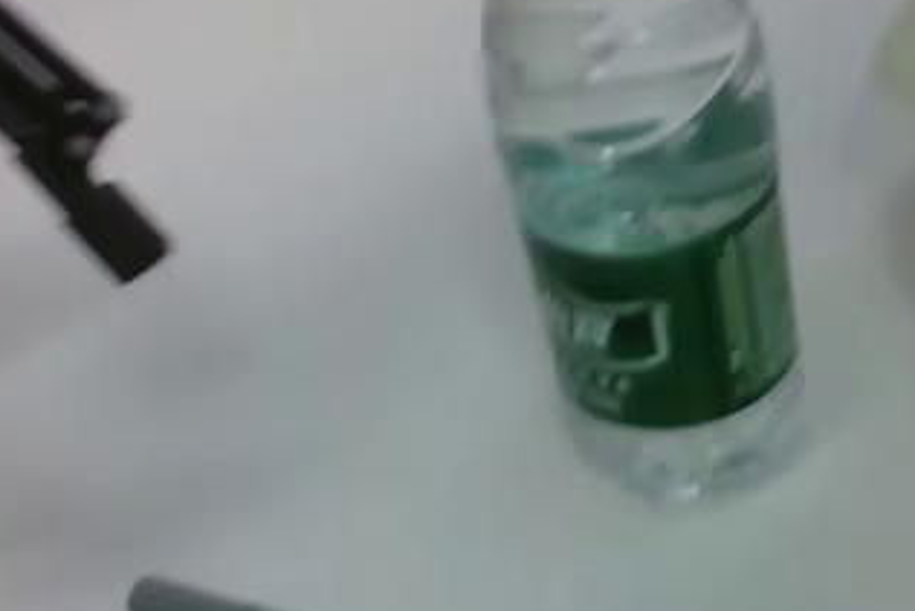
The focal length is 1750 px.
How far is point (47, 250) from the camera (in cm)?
52.7
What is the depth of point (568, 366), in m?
0.405
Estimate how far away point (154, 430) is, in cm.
46.9
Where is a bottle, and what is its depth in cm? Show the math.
Pixel: (623, 39)
Opposite edges: (512, 197), (778, 153)
Size in the image = √((778 - 512)² + (197 - 153)²) = 270 px
True size ≈ 5.7 cm
Distance = focal length × true size / size in the image = 1750 × 5.7 / 270 = 36.9 cm
